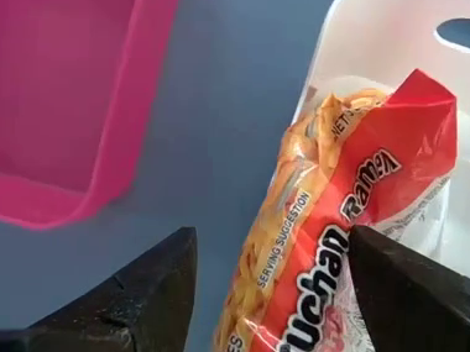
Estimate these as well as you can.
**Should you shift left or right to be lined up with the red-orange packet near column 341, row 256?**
Right.

